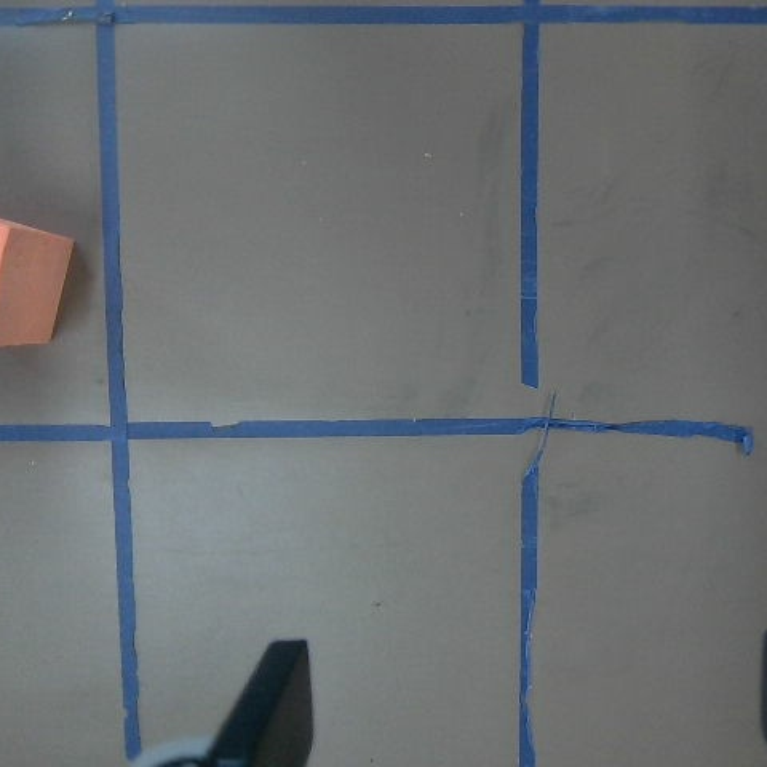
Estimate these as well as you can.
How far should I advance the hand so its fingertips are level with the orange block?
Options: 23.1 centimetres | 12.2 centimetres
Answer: 23.1 centimetres
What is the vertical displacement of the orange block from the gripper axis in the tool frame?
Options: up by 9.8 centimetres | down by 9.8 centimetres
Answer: up by 9.8 centimetres
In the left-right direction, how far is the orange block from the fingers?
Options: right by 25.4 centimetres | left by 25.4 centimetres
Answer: left by 25.4 centimetres
